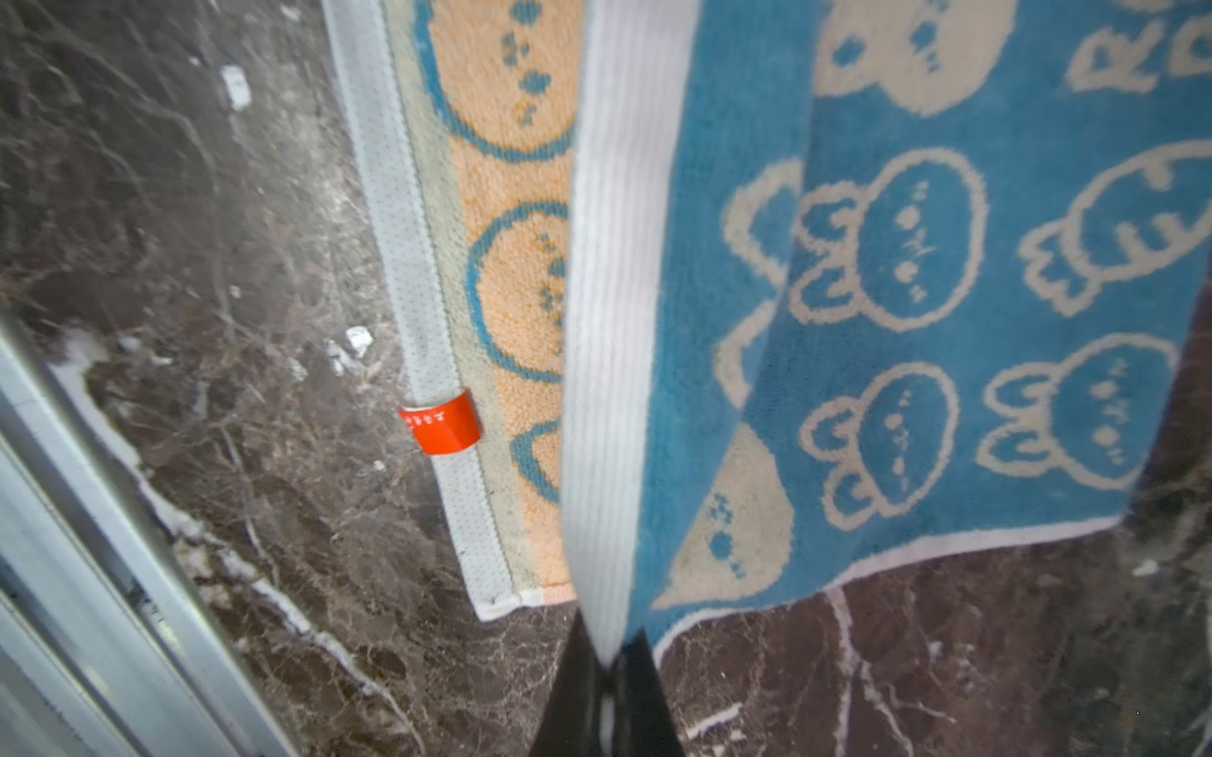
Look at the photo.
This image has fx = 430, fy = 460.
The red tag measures 0.02 metres across.
